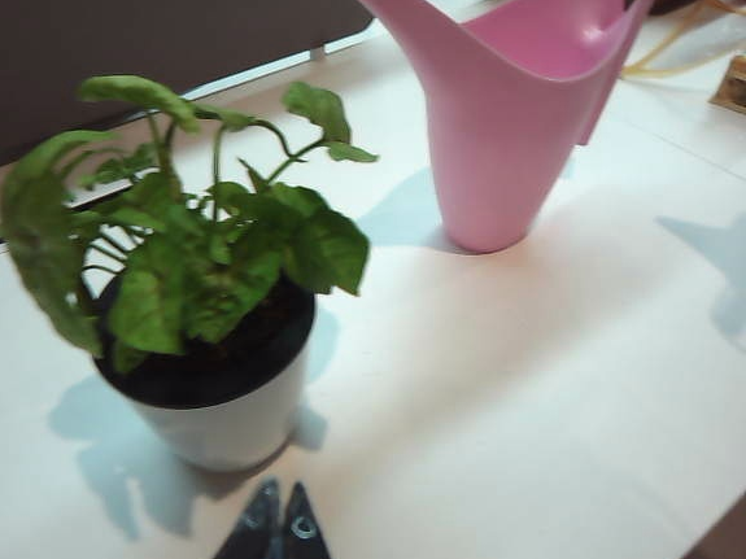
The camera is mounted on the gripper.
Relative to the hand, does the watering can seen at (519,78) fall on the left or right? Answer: Looks like right.
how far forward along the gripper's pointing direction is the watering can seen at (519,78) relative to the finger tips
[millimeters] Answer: 355 millimeters ahead.
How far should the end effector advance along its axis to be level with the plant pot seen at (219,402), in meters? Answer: 0.170 meters ahead.
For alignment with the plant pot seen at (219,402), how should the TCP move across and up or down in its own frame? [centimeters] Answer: It's 5.6 centimeters to the left and 13.1 centimeters down in the gripper's frame.
